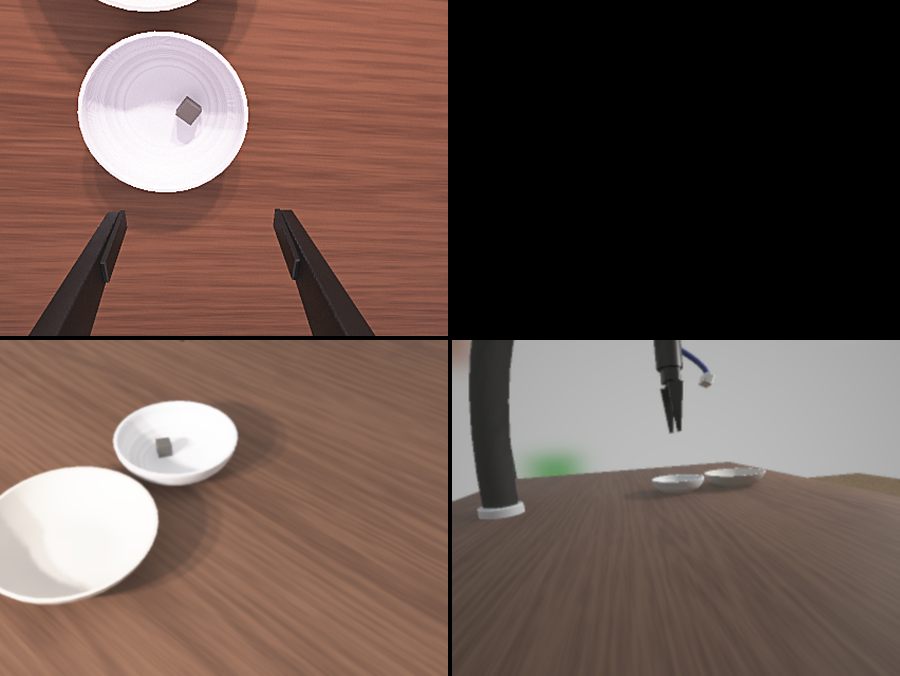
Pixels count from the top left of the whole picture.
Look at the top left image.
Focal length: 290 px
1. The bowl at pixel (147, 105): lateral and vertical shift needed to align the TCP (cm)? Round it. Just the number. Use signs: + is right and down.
[-5, -1]
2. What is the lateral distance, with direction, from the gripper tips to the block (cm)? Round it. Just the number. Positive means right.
-1
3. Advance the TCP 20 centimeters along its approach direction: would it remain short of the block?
No.
